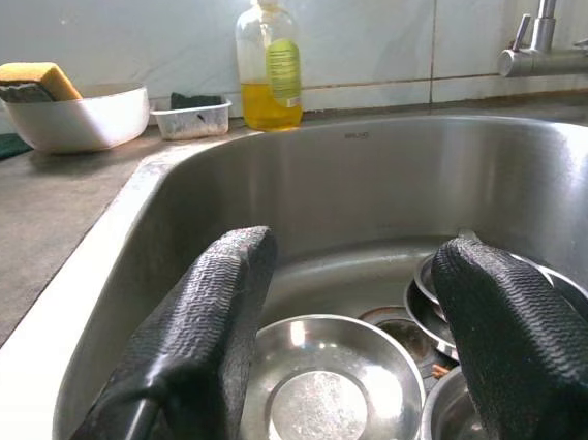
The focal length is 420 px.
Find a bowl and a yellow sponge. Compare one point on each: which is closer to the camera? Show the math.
Bowl: at (111, 116), depth ≈ 40.1 cm
Yellow sponge: at (19, 82), depth ≈ 36.0 cm
Compare the depths: 36.0 < 40.1
Closer: yellow sponge
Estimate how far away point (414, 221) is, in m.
0.552
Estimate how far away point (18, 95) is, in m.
0.364
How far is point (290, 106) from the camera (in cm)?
47.0
